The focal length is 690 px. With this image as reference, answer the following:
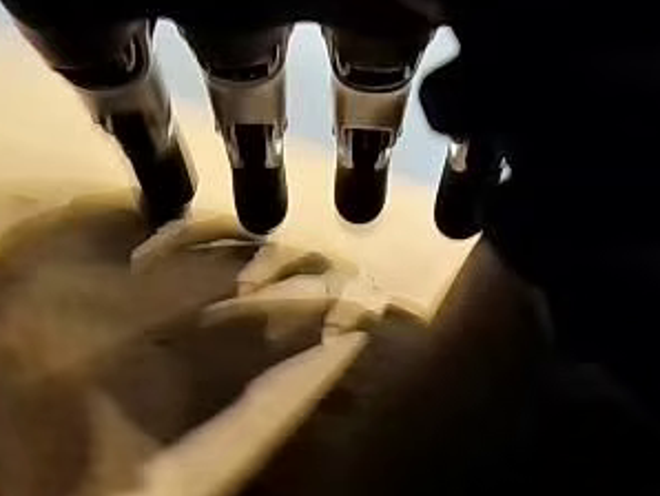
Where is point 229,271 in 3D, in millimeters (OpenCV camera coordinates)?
(-23, 5, 158)

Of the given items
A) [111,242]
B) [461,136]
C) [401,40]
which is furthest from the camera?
[111,242]

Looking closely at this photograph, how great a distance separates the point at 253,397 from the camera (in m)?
0.13

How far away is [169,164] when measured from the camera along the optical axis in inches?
5.70

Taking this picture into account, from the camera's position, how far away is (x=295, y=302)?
0.15 m

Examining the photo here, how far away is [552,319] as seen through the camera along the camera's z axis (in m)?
0.08

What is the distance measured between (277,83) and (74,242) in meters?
0.06

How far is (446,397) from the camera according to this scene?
11.7 centimetres

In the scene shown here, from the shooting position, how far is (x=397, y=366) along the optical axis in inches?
5.55

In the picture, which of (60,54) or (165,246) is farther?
(165,246)

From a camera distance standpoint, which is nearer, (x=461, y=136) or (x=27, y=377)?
(x=461, y=136)

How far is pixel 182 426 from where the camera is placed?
4.94 inches

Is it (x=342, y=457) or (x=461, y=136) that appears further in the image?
(x=342, y=457)

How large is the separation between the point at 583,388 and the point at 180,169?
0.10 meters

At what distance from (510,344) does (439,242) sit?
0.331 ft

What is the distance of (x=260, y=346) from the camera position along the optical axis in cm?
14.2

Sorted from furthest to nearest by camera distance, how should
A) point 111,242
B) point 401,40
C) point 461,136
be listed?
point 111,242 → point 401,40 → point 461,136

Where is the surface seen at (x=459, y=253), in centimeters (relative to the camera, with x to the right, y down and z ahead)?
(3.6, 0.2, 19.8)

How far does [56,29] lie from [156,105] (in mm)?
33

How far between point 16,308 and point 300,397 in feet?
0.19

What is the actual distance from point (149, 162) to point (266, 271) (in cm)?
3.6

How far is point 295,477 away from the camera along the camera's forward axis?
0.408 ft

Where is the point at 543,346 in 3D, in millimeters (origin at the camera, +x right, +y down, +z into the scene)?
(28, 13, 90)
